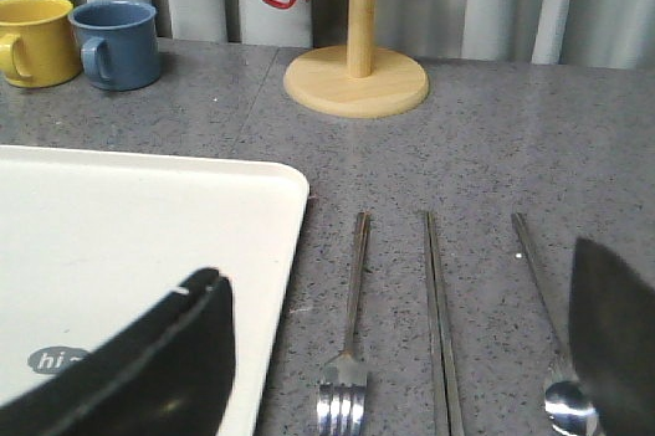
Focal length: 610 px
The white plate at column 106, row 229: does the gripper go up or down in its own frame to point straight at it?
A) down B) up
A
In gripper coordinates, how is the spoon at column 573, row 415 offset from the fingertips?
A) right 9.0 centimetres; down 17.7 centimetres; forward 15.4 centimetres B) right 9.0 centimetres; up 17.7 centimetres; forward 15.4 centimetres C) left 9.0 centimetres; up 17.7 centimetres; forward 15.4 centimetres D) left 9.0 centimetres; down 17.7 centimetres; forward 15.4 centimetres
A
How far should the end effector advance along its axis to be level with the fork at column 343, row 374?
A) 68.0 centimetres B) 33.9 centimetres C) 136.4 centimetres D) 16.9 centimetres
D
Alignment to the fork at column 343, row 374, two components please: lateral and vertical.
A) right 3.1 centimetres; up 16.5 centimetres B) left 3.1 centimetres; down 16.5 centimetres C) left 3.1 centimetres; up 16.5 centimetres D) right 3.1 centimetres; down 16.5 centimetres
B
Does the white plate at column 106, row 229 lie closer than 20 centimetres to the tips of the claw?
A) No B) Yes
A
